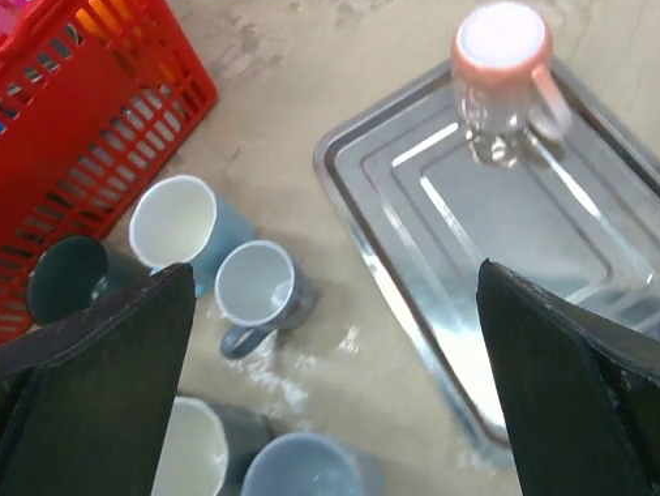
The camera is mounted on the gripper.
Suppose the picture is rotated 360 degrees. Which side of the gripper would the mug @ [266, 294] then be on, left or right?
Answer:
Left
Which side of the gripper, left or right, faces toward the mug in the camera image?
Answer:
Left
